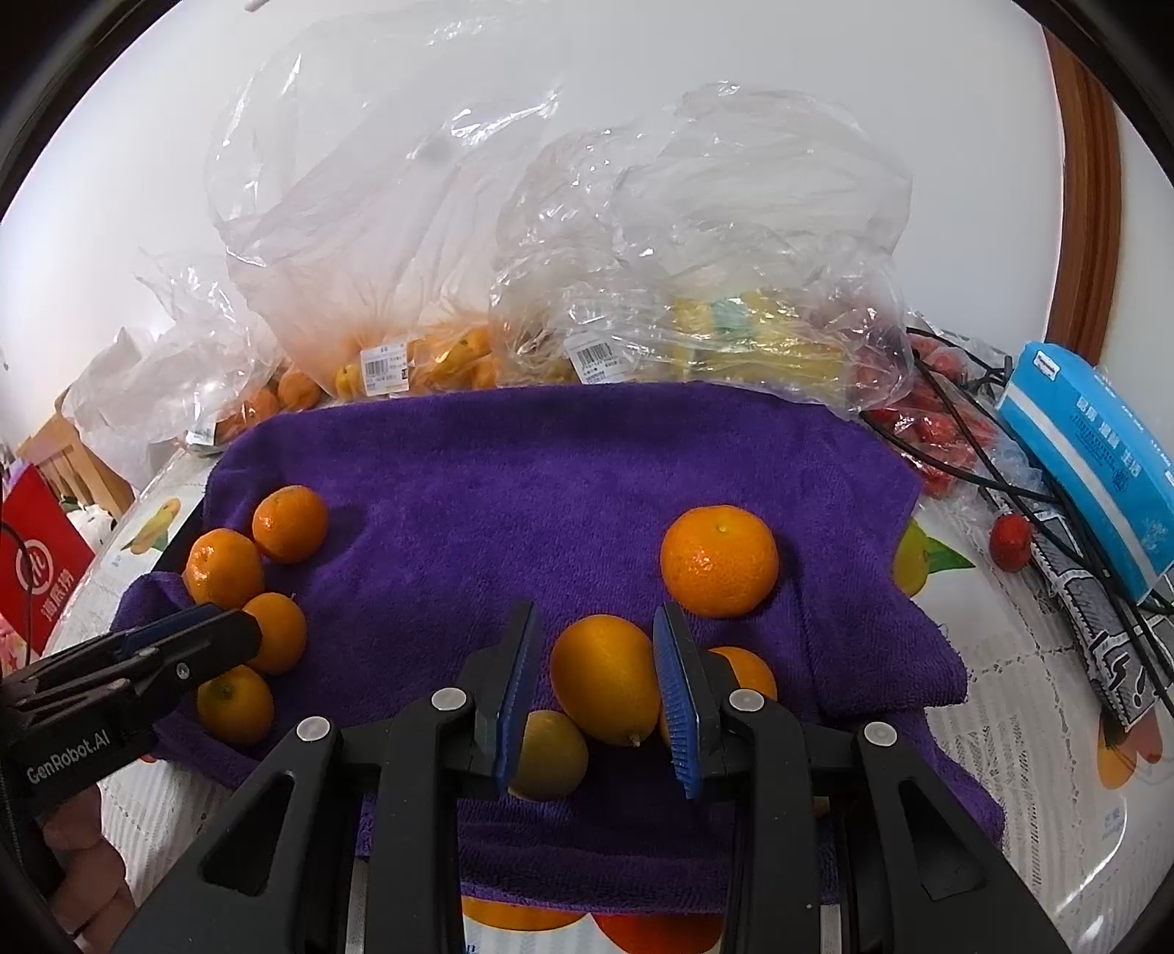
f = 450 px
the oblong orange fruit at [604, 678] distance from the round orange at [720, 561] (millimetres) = 55
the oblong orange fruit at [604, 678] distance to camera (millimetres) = 110
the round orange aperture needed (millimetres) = 41
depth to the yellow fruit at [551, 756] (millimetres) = 103
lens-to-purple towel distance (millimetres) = 229
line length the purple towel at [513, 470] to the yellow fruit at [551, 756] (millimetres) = 153
